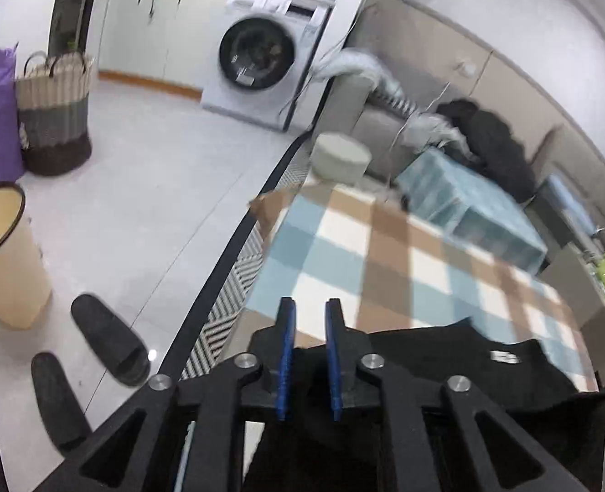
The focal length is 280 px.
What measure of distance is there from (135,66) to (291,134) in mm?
1635

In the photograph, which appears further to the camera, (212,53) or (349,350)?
(212,53)

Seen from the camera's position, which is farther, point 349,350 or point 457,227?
point 457,227

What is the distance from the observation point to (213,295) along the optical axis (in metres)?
0.896

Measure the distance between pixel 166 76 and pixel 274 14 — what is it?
1075 millimetres

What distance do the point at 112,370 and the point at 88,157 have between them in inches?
45.08

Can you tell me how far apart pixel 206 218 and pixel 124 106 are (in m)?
1.427

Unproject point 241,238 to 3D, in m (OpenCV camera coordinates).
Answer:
(-0.246, -0.032, 1.131)

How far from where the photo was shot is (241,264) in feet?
3.394

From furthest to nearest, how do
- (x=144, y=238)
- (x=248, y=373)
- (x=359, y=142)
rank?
(x=359, y=142) → (x=144, y=238) → (x=248, y=373)

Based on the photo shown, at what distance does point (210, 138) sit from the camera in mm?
1639

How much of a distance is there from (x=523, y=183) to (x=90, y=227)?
2.461 m

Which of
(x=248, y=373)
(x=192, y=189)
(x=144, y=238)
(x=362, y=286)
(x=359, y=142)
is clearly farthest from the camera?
(x=359, y=142)

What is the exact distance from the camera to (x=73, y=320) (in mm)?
630

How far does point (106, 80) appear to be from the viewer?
191.4 centimetres

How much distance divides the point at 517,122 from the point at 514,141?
0.661 metres

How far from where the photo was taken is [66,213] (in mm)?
872

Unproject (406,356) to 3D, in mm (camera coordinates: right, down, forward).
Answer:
(100, 108, 246)

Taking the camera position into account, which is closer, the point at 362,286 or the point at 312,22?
the point at 362,286

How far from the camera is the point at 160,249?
953mm

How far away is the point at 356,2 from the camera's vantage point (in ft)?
4.553

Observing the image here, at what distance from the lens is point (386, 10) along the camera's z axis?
1.564 metres

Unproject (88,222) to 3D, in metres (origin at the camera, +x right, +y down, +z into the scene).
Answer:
(-0.864, -0.086, 0.897)
